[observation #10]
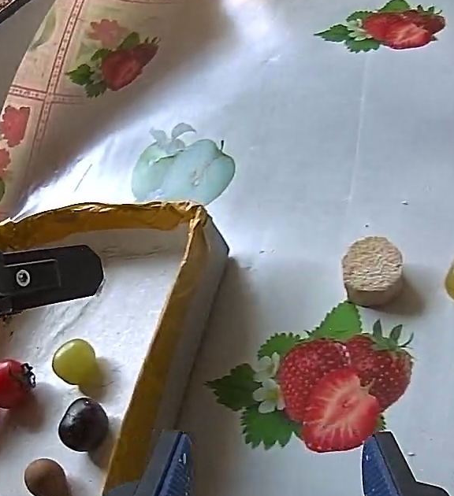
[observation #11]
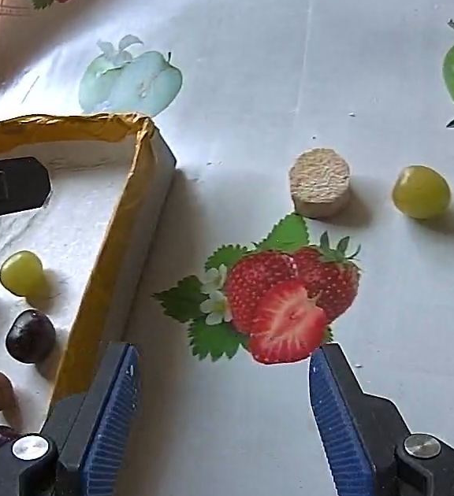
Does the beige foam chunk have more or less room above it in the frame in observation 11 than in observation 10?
less
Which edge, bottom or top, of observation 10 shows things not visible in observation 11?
top
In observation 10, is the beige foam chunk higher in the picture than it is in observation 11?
no
